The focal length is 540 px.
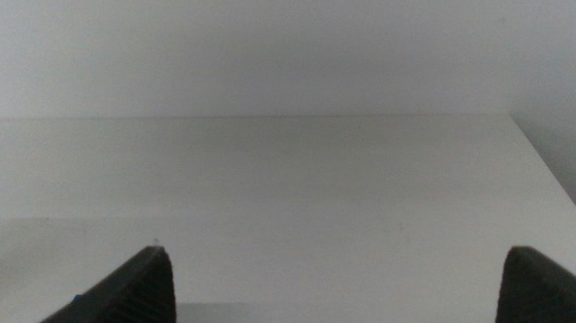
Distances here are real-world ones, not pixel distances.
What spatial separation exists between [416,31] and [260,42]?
0.187 m

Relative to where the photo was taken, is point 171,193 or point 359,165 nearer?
point 171,193

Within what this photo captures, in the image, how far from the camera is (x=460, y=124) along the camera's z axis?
64.0 cm

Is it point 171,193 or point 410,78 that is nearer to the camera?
point 171,193

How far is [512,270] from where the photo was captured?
10.9cm

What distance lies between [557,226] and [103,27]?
53.3 cm

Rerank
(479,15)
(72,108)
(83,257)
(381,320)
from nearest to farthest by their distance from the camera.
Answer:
(381,320) → (83,257) → (479,15) → (72,108)

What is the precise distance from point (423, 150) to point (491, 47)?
0.163 m

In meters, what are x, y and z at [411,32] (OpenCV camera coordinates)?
(0.147, -0.153, 0.627)

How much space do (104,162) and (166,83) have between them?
145 millimetres

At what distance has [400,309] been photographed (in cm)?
37.3

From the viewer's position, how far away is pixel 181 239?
448mm

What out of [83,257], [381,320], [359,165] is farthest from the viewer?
[359,165]

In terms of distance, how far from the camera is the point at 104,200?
0.507m

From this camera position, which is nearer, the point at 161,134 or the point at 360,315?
the point at 360,315

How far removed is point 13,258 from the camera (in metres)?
0.433

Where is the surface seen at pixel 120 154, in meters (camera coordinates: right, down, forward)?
(-0.182, -0.008, 0.592)

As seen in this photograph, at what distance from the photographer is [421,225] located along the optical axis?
45.9 cm

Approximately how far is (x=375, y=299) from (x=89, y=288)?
207 mm

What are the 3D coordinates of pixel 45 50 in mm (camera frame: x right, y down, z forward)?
(-294, -136, 662)

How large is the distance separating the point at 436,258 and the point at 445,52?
0.308 m

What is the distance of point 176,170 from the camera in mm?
556

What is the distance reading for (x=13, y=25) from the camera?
650mm
